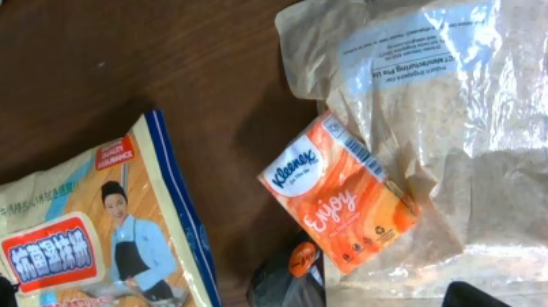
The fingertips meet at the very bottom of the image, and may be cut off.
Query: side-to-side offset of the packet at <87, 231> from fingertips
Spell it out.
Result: nine centimetres left
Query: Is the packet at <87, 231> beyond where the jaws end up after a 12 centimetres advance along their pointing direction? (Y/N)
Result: Y
